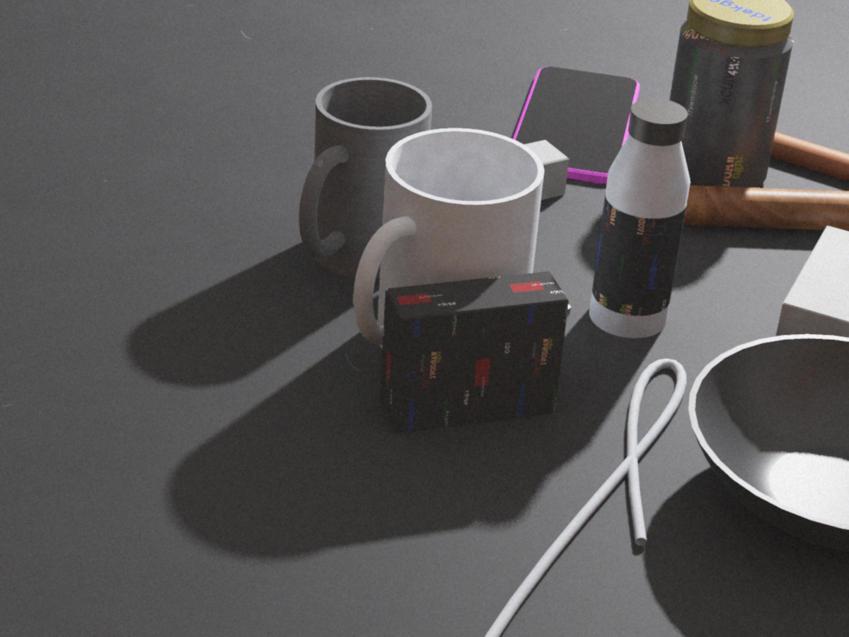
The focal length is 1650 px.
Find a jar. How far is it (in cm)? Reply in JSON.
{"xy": [731, 87], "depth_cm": 102.3}
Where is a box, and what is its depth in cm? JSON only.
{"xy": [472, 350], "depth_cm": 82.6}
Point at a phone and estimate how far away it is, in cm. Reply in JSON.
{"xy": [579, 118], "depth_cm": 113.6}
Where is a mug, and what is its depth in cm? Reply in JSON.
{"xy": [354, 165], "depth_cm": 92.4}
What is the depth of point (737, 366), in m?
0.85
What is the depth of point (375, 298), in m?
0.95
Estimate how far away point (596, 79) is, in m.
1.19
